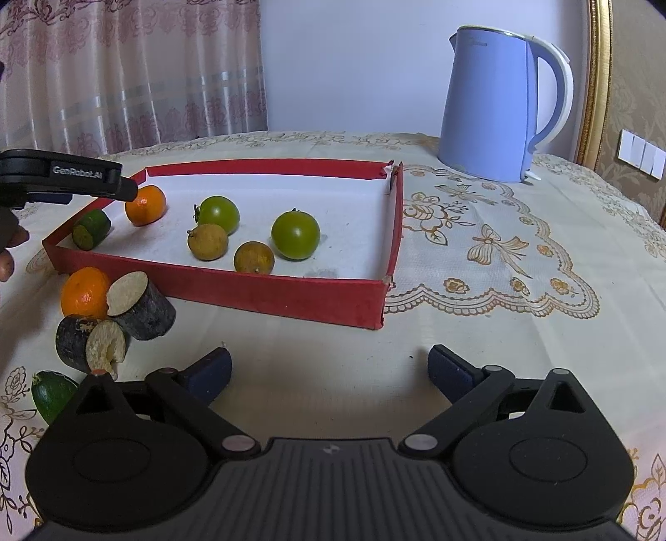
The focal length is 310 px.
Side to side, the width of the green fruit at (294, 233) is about 35 mm.
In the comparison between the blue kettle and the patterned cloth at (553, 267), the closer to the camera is the patterned cloth.
